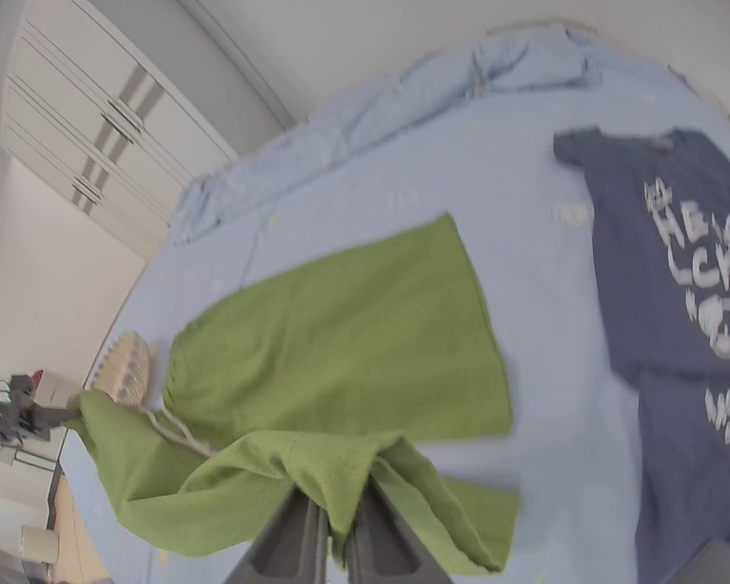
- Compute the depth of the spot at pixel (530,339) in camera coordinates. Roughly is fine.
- 21 cm
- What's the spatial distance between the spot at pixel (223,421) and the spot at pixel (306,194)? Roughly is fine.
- 47 cm
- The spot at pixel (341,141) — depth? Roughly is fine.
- 57 cm
